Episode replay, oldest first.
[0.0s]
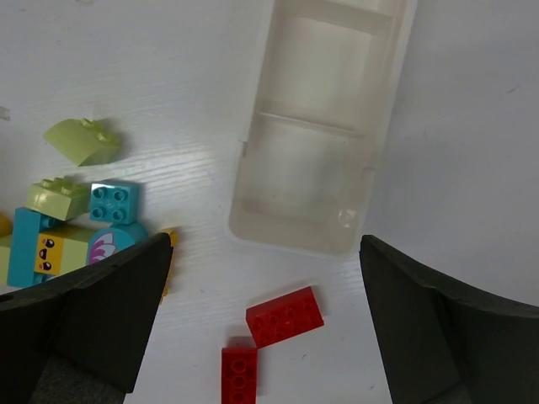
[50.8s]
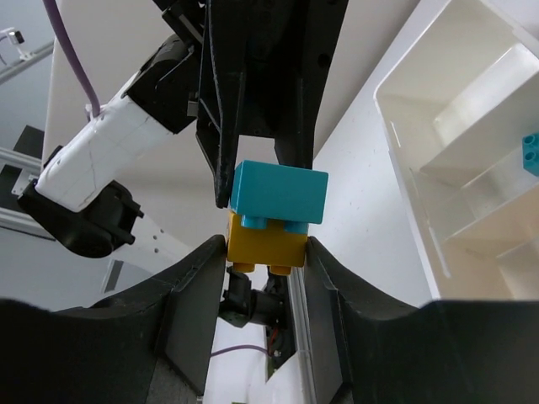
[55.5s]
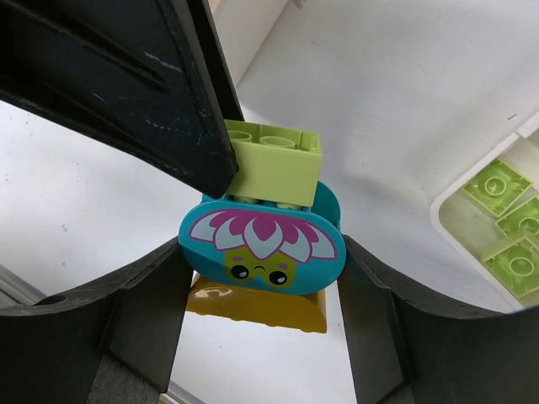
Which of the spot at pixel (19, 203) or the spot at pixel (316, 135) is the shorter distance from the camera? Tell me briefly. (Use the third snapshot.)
The spot at pixel (316, 135) sits closer.
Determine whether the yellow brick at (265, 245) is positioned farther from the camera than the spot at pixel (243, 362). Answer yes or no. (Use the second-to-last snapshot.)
No
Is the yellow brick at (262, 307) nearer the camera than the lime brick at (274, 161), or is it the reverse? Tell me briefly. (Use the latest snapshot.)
That would be the lime brick.
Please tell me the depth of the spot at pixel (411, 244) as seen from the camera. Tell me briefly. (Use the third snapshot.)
Roughly 26.4 cm from the viewpoint.
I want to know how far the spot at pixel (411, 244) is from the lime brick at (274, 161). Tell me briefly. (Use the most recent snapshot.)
Somewhere around 19.6 cm.
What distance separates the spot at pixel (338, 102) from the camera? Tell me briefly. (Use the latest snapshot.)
27.8 cm or so.
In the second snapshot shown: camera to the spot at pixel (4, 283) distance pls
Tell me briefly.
Roughly 222.3 cm from the viewpoint.
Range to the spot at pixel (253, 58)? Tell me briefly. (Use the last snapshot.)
It's about 29.9 cm away.
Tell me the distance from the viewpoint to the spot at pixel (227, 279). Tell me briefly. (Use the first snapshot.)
Somewhere near 29.9 cm.
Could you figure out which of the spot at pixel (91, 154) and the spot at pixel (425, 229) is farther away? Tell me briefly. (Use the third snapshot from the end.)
The spot at pixel (425, 229), I'd say.
